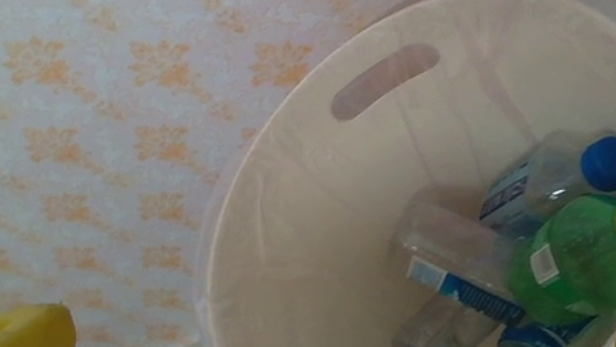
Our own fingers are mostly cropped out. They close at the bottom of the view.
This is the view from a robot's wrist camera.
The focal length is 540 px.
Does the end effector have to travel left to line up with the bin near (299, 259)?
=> yes
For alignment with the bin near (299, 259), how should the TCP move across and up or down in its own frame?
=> left: 34 millimeters, down: 181 millimeters
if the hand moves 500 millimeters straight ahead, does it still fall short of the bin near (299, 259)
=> no
